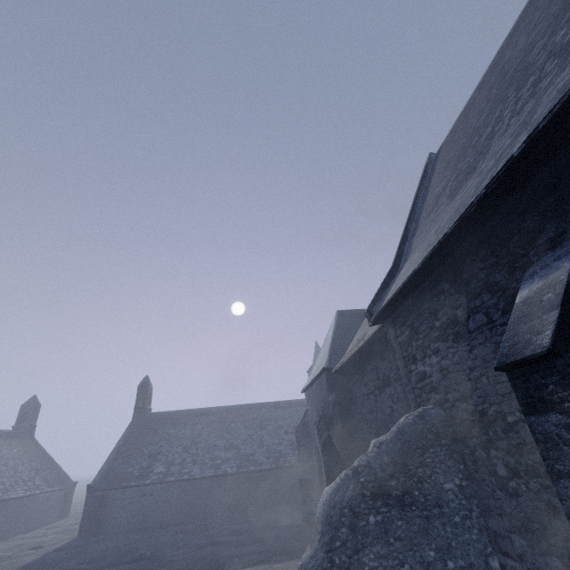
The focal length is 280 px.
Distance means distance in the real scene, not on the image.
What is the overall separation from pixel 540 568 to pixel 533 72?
285 inches

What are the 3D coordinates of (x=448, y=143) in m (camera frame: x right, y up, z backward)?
(5.32, 4.60, -9.28)

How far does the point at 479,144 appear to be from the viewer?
5910 mm

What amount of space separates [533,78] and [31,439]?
50.4 meters

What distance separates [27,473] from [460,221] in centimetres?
4266

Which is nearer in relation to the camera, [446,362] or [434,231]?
[446,362]

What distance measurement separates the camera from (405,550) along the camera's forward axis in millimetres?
4336

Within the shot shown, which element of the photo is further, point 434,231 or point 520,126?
point 434,231

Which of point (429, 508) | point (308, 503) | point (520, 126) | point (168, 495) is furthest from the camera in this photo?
point (168, 495)

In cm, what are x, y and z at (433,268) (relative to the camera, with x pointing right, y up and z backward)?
(275, 31, -529)

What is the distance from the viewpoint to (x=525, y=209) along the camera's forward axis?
3.61 meters

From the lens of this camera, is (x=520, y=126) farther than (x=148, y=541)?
No

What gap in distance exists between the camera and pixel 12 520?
24.8 metres

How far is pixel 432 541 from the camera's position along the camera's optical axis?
439 centimetres

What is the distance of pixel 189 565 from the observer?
43.2ft

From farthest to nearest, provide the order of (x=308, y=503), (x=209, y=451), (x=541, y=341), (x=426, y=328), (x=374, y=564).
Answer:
(x=209, y=451) → (x=308, y=503) → (x=426, y=328) → (x=374, y=564) → (x=541, y=341)

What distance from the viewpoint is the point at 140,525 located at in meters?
22.2

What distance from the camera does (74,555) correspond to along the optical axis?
16938mm

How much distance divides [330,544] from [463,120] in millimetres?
10857

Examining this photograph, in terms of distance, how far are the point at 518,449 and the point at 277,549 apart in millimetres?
15143

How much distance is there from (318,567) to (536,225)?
5611 mm

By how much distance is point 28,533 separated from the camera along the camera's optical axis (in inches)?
998

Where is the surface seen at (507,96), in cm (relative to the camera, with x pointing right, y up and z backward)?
(429, 364, -551)
